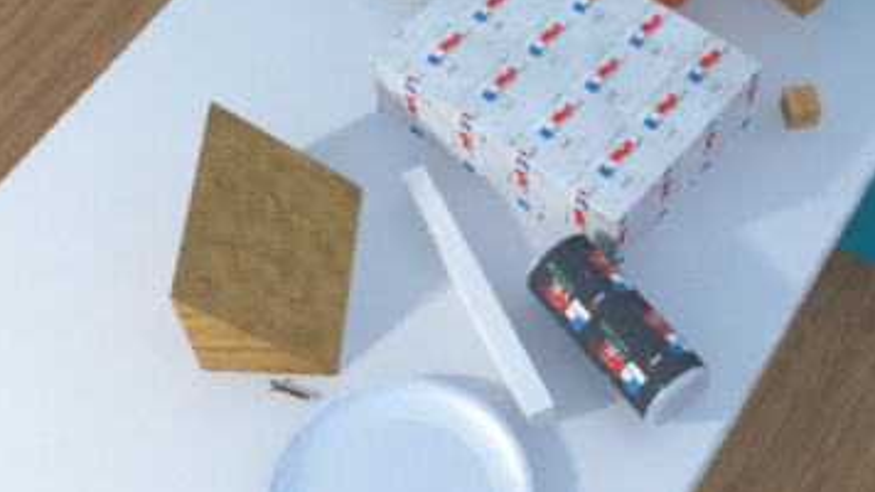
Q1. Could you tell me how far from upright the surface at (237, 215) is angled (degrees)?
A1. 43

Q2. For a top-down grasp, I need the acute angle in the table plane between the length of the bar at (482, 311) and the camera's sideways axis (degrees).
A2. 66

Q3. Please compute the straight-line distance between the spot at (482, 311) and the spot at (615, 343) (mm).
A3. 98

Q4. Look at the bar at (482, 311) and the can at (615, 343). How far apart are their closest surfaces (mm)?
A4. 22

